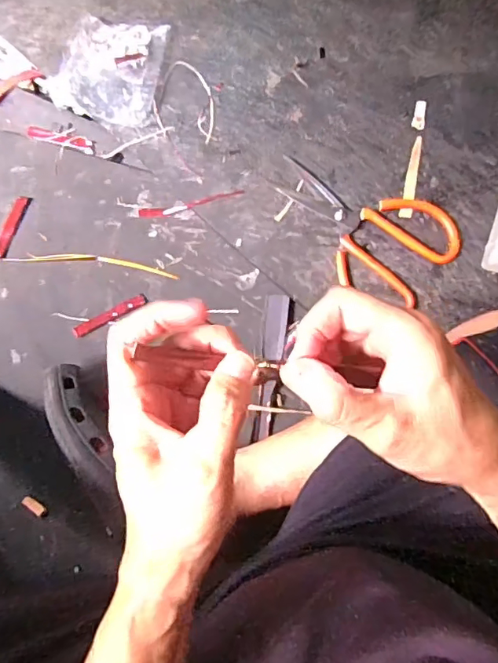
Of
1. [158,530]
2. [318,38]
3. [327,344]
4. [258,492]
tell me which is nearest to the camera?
[158,530]

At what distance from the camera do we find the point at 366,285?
22.50 inches

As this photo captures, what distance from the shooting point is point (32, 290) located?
1.977 ft

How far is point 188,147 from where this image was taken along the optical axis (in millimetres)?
599

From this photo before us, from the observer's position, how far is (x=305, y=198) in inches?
22.84

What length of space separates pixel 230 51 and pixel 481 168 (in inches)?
12.78

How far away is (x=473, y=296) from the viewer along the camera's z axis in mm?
559

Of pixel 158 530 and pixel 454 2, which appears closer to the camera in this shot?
pixel 158 530

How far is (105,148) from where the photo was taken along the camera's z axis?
0.62 m

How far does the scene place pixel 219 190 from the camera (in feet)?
1.93

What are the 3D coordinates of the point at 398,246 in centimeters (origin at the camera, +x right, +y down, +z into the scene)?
(16.8, -9.6, 56.7)

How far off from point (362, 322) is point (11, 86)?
2.034 ft

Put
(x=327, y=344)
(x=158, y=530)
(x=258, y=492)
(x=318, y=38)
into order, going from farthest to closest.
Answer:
(x=318, y=38) > (x=258, y=492) > (x=327, y=344) > (x=158, y=530)

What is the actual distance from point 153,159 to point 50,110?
158 millimetres

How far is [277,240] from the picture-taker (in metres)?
0.59

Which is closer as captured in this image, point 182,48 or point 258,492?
point 258,492

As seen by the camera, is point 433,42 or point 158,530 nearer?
point 158,530

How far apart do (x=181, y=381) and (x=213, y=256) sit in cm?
33.2

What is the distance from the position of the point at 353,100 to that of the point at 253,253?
0.21 metres

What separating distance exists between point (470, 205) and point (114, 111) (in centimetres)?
42.9

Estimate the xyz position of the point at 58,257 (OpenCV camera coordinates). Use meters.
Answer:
(-0.228, -0.089, 0.600)

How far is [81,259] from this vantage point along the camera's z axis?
60.3cm

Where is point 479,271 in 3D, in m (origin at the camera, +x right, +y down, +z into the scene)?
(0.256, -0.067, 0.563)
